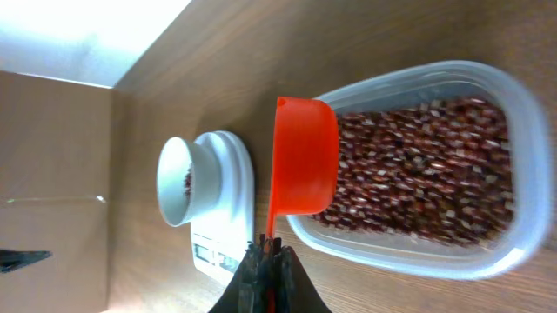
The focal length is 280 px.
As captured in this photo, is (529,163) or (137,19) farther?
(137,19)

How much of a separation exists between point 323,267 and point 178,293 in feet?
1.268

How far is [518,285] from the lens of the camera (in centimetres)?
18.0

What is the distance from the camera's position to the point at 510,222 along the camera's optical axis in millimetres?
150

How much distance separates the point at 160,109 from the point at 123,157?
1.143ft

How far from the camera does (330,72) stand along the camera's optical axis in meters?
0.302

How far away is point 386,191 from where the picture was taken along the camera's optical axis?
0.199 meters

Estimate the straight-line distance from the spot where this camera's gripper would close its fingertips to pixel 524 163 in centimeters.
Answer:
11.9

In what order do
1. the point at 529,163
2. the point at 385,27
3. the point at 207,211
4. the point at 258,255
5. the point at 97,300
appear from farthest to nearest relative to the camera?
the point at 97,300
the point at 207,211
the point at 385,27
the point at 529,163
the point at 258,255

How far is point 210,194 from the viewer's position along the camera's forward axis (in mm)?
361

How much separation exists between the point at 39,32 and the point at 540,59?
0.938m

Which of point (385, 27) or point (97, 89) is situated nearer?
point (385, 27)

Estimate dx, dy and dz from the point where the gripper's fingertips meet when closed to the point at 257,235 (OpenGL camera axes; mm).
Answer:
(-25, -71, -283)

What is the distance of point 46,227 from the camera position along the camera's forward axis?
0.935 metres

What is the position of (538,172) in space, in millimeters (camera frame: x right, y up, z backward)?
(113, -7, -121)

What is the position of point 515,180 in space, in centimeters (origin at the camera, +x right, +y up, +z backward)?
(11.1, -1.1, -13.0)

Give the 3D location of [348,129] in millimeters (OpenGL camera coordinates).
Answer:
(56, 21, -219)

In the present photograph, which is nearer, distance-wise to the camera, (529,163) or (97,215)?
(529,163)

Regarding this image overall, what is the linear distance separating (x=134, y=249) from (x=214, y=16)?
25.70 inches

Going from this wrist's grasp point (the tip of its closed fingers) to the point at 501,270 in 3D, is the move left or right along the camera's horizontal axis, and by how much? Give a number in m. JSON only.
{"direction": "right", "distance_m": 0.106}

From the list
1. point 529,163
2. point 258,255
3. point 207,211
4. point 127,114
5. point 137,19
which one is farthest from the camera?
point 127,114

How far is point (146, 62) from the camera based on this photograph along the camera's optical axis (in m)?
0.774

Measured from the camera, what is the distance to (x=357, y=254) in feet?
0.602

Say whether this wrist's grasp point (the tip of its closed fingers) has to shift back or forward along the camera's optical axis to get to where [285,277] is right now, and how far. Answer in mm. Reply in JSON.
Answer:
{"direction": "back", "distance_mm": 25}

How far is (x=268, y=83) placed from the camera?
37.8 cm

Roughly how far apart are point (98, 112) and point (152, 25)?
55.5 cm

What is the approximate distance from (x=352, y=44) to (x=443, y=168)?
160 mm
